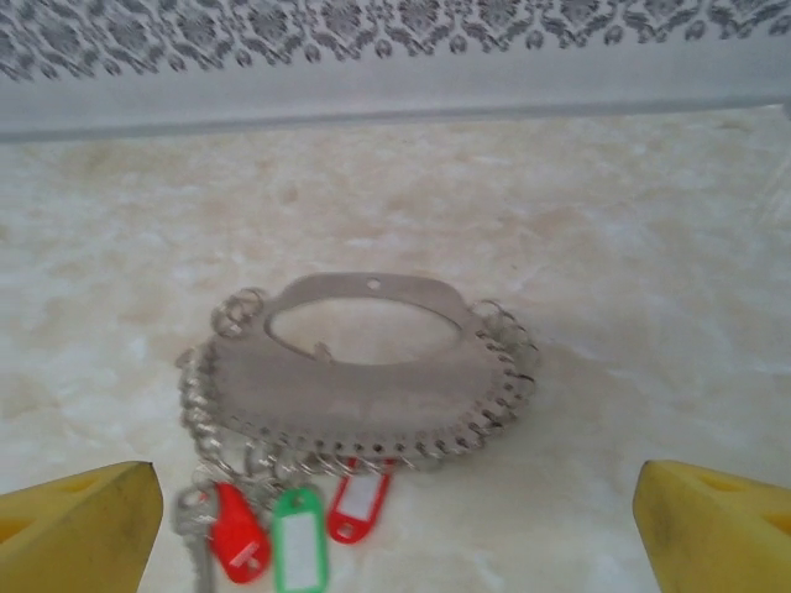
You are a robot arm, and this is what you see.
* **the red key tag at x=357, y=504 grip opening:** 0.023 m
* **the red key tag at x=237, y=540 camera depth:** 0.215 m
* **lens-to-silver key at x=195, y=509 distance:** 0.231 m
